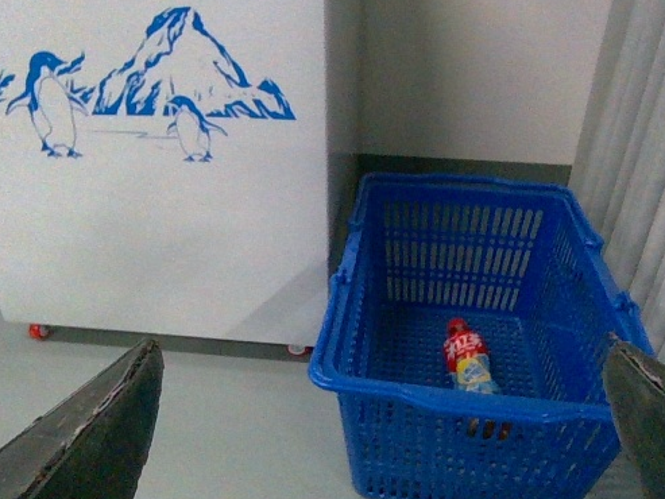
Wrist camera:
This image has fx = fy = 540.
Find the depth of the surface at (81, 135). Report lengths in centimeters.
63.6 cm
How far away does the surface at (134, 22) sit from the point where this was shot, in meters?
0.558 m
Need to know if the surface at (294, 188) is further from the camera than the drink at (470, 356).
no
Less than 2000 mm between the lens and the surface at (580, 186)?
yes
